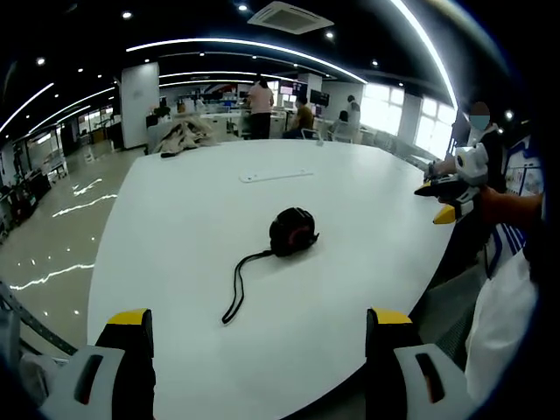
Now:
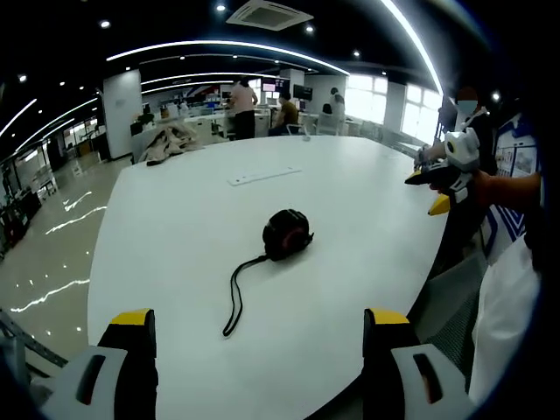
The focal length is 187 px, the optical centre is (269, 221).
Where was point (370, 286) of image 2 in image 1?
[371, 289]
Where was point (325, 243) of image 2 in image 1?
[329, 244]
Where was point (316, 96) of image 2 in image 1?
[332, 103]
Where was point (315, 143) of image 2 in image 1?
[328, 149]
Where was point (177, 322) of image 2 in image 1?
[177, 307]
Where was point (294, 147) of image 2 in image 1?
[307, 151]
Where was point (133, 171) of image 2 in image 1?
[146, 162]
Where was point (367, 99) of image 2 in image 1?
[383, 109]
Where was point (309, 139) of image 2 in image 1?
[322, 144]
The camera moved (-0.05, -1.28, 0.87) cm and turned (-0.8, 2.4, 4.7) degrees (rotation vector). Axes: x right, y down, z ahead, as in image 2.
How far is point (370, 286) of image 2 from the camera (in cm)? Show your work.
In image 1: (371, 289)
Lens distortion: too large to triangulate
Depth ≈ 29.5 cm
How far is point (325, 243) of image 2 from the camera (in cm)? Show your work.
In image 1: (329, 244)
Lens distortion: small
Corrected for the turn = (329, 244) rotated by (0.8, -2.4, -4.7) degrees = (322, 236)
Parallax in y = 236 - 243 = -7 px, too small to triangulate
Depth ≈ 38.5 cm
